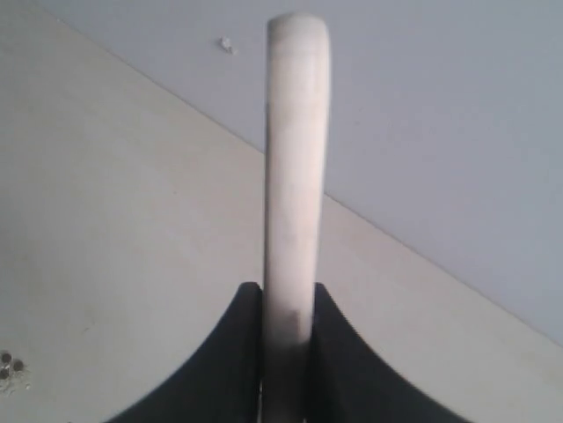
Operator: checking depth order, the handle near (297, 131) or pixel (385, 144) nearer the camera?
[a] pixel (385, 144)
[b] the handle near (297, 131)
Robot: b
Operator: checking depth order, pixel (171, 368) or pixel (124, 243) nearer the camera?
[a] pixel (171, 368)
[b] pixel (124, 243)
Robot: a
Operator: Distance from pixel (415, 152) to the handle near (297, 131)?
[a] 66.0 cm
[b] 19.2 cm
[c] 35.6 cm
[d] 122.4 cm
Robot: c
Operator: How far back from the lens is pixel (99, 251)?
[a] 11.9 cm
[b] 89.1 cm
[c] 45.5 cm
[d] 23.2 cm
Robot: c
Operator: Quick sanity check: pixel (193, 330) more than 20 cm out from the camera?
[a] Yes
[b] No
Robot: a
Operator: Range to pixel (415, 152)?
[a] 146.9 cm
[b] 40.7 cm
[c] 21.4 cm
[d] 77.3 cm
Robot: b
